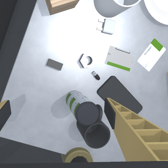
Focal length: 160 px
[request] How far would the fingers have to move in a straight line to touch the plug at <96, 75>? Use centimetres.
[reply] 31.0cm from the fingertips.
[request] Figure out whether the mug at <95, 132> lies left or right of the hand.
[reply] Pretty sure it's right.
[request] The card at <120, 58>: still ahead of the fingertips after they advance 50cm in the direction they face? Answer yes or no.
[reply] no
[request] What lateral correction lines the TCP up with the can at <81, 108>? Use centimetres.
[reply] Roughly 4.4cm right for the can at <81, 108>.
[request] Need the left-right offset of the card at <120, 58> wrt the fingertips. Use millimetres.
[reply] I'd say 170mm right.
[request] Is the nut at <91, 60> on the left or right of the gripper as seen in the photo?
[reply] Should be right.
